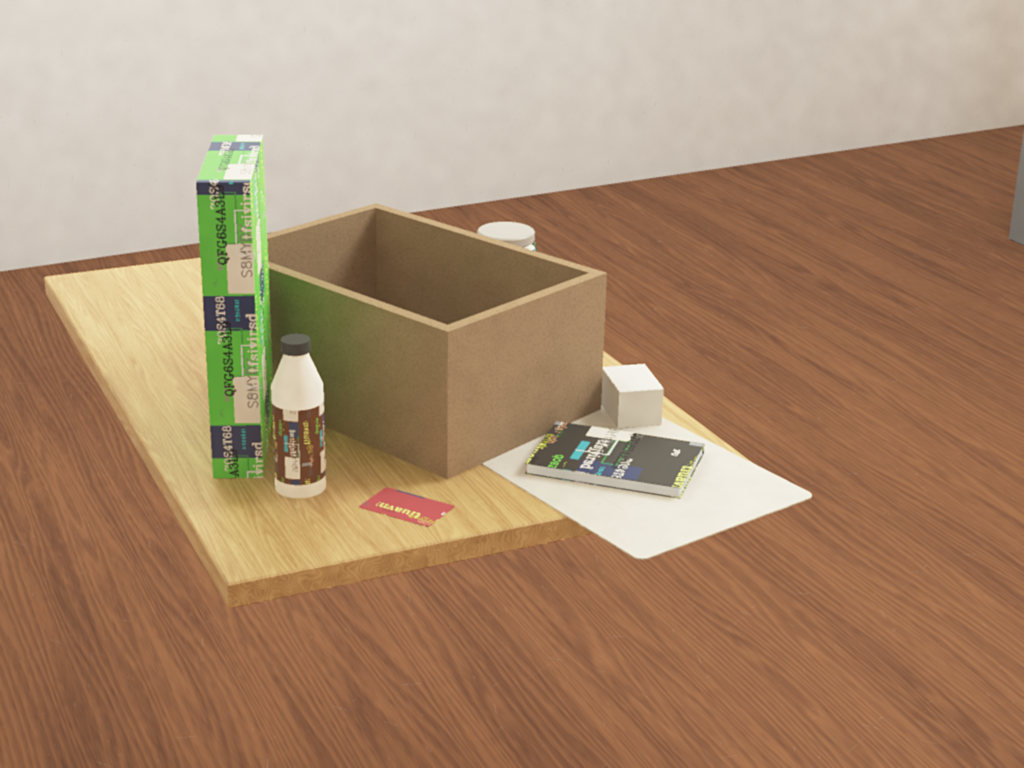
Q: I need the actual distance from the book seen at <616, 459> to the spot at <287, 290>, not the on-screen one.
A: approximately 1.4 feet
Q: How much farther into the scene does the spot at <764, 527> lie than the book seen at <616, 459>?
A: approximately 4.8 feet
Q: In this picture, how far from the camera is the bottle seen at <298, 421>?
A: approximately 5.7 feet
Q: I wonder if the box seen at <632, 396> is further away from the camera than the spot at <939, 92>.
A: no
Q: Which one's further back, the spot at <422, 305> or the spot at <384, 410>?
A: the spot at <422, 305>
